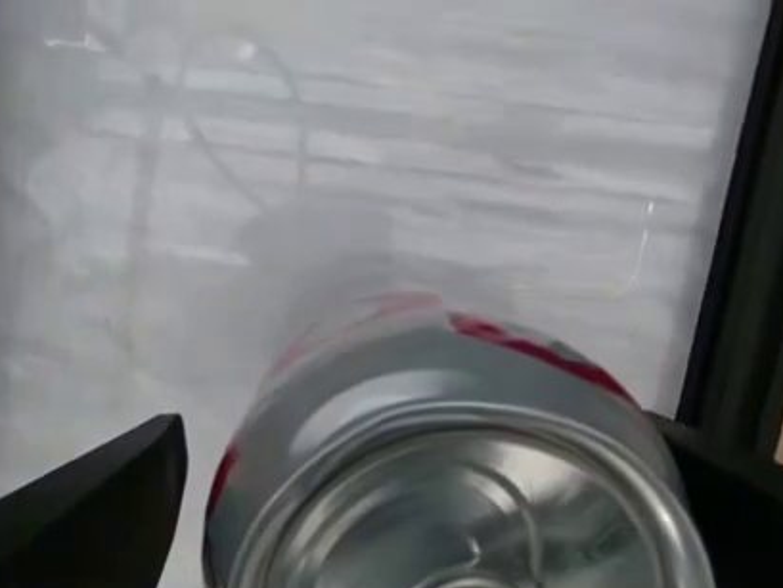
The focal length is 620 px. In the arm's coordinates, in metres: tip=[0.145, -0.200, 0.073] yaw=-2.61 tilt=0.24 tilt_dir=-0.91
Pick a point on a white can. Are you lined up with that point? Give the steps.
White can: pixel (464, 527)
Going straight down, the gripper lands at: (408, 447)
Gap right in the image ≈ 0.004 m
Gap up in the image ≈ 0.000 m
Image right, in the arm's axes = (cos(yaw), sin(yaw)) = (cos(-2.61), sin(-2.61)) = (-0.862, -0.507)
Image up, in the arm's axes = (-sin(yaw), cos(yaw)) = (0.507, -0.862)
Move = gap right * image right + gap up * image up = 0.004 * (-0.862, -0.507) + 0.000 * (0.507, -0.862) = (-0.003, -0.002) m
Target = tip + move = (0.145, -0.200) + (-0.003, -0.002) = (0.142, -0.202) m
Length of the move = sqrt((-0.003)^2 + (-0.002)^2) = 0.004 m
Lined up (within 0.02 m)? 0.004 < 0.02, so yes
